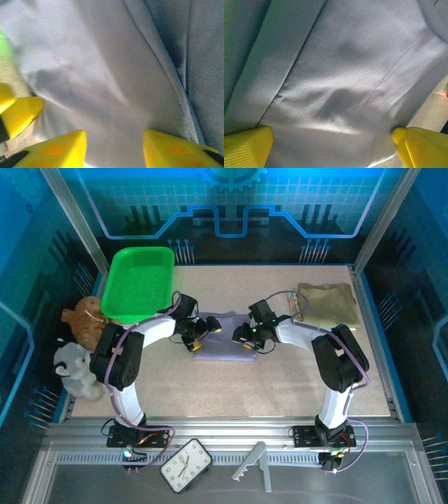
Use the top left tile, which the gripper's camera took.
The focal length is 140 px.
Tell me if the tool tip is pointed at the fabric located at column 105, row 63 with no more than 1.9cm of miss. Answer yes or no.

No.

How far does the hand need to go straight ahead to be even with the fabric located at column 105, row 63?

Approximately 2.6cm.

